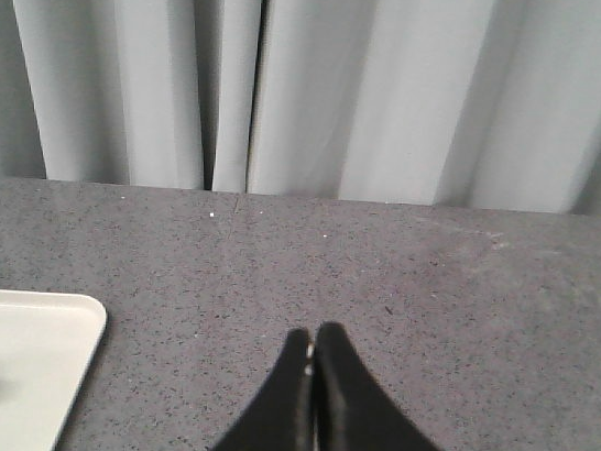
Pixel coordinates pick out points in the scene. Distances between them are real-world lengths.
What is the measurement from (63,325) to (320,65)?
36.4 cm

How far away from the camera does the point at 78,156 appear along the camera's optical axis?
2.159 feet

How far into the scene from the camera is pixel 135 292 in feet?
1.700

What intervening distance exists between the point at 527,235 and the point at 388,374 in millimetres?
286

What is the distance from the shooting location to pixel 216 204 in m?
0.646

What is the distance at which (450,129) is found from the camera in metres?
0.617

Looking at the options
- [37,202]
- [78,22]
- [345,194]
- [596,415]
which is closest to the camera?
[596,415]

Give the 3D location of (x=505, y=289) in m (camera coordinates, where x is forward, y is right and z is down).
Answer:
(0.558, 0.212, 0.066)

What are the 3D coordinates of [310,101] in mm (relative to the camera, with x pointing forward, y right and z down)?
(613, 12, -140)

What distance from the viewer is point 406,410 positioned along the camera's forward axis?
43.3 centimetres

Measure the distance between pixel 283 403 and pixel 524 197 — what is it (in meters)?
0.682

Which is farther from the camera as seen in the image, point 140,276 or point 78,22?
point 78,22

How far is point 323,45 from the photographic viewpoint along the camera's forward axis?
579 mm

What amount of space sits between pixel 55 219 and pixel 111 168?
0.118 meters

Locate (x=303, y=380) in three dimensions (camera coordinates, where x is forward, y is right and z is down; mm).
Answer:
(89, 0, 25)

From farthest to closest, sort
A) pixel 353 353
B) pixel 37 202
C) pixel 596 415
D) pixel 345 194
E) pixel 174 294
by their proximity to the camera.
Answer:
pixel 345 194, pixel 37 202, pixel 174 294, pixel 596 415, pixel 353 353

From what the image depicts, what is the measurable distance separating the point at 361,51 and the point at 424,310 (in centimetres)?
29.4

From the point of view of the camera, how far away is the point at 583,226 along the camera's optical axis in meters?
0.662

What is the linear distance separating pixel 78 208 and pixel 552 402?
51.5 cm

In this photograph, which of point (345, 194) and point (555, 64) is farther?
point (345, 194)

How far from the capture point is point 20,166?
0.694 m

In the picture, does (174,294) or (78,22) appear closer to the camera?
(174,294)

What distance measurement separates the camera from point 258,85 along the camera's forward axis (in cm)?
59.5
